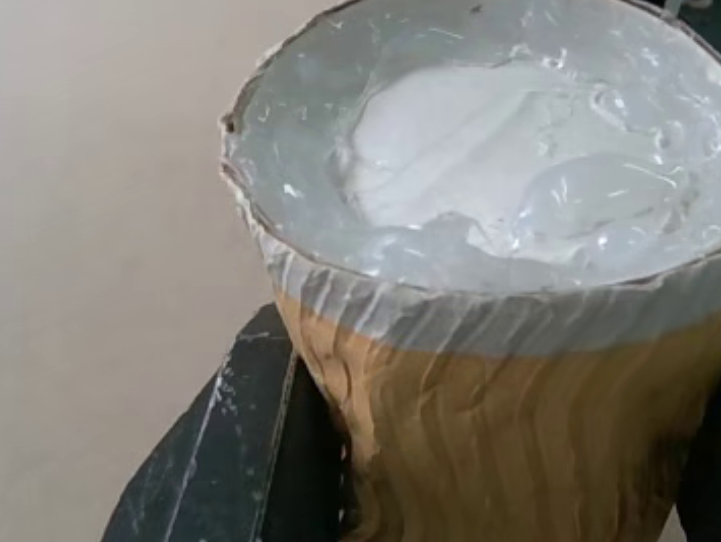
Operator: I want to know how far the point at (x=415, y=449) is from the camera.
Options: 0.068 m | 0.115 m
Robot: 0.068 m
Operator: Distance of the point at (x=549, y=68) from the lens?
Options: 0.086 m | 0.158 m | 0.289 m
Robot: 0.086 m
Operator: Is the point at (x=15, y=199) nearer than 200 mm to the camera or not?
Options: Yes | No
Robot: No
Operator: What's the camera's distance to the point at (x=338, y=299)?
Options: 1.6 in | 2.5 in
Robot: 2.5 in
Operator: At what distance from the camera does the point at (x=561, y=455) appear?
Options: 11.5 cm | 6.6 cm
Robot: 6.6 cm
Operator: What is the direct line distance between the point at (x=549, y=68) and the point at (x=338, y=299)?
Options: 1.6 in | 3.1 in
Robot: 1.6 in
